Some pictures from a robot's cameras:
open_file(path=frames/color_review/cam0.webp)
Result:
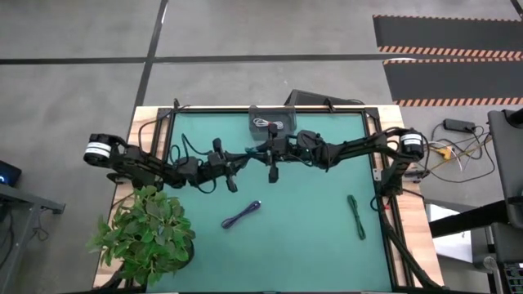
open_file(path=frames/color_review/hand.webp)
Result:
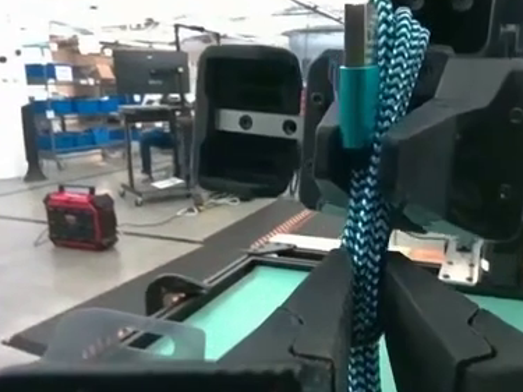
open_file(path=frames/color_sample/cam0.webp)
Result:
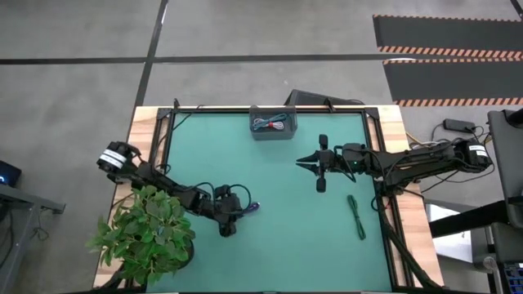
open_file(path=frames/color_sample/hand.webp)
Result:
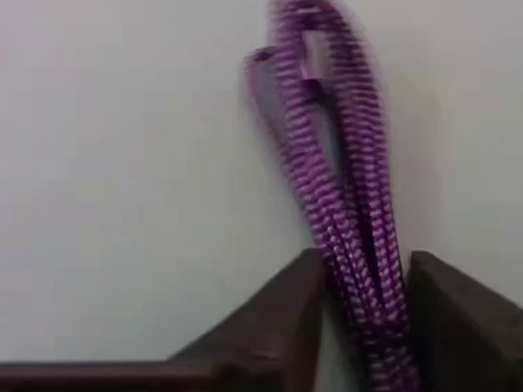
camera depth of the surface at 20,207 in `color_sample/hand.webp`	13.3cm
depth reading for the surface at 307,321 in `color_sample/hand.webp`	7.5cm
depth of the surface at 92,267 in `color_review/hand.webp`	280.3cm
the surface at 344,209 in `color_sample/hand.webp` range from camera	10.3cm
